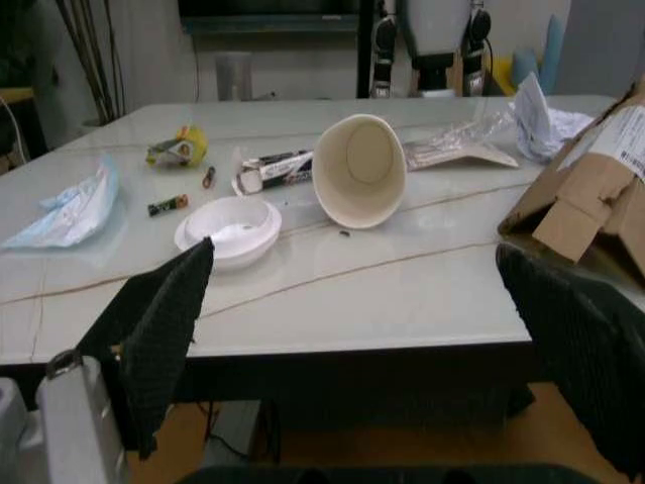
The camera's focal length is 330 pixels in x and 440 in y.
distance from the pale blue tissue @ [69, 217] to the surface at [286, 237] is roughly 23.4cm
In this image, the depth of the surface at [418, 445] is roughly 104.7cm.
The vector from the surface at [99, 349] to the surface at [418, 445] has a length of 114.6cm.
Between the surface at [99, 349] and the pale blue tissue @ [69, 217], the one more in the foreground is the surface at [99, 349].
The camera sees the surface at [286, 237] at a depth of 31.5cm.
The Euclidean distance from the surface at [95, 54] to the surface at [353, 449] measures 232.5cm.
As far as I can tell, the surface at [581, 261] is 26.7cm from the camera.
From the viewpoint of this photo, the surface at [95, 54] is 204.5cm away.
